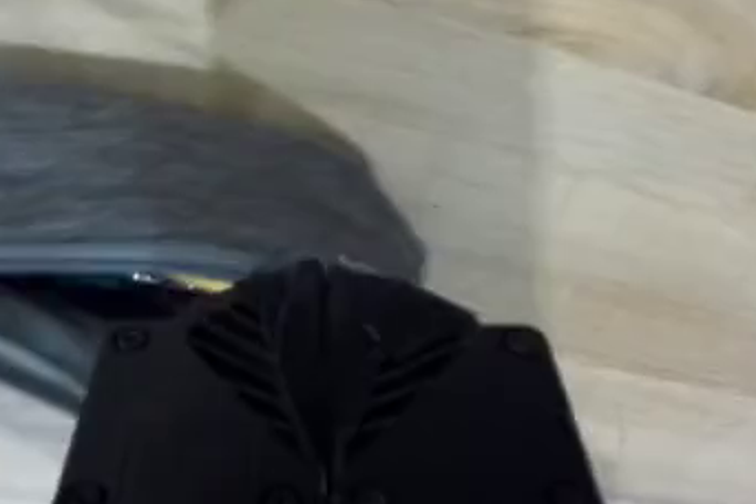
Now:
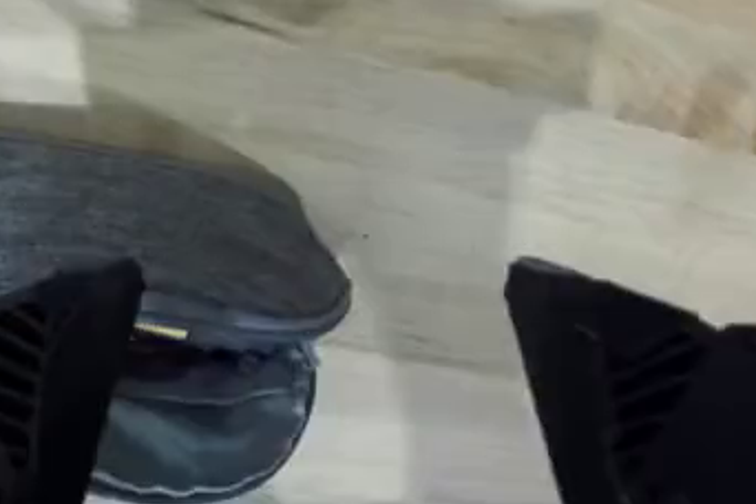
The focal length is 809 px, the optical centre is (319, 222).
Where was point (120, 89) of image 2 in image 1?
[201, 45]
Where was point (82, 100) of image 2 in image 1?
[165, 56]
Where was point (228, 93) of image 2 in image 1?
[311, 54]
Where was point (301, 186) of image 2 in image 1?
[374, 153]
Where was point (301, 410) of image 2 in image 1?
moved
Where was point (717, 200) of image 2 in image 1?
out of view
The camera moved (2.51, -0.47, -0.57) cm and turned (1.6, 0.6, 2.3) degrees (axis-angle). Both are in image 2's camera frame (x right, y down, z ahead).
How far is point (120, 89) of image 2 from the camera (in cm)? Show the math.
Match in image 1: (201, 45)
Lens distortion: small
Corrected for the turn = (201, 45) rotated by (-1.6, -0.6, -2.3) degrees = (186, 73)
Shift in x = 186 - 120 = 66 px
Pixels from centre = 186 - 319 = -133 px
Depth = (focal length * move right - pixels from centre * move ahead) / shift = (809 * 2.51 - (-133) * (-0.57)) / 66 = (2030.59 - 75.81) / 66 = 1954.78 / 66 = 29.6 cm
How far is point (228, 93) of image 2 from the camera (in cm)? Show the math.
Match in image 1: (311, 54)
Lens distortion: small
Corrected for the turn = (311, 54) rotated by (-1.6, -0.6, -2.3) degrees = (296, 78)
Shift in x = 296 - 228 = 68 px
Pixels from centre = 296 - 319 = -23 px
Depth = (focal length * move right - pixels from centre * move ahead) / shift = (809 * 2.51 - (-23) * (-0.57)) / 68 = (2030.59 - 13.11) / 68 = 2017.48 / 68 = 29.7 cm
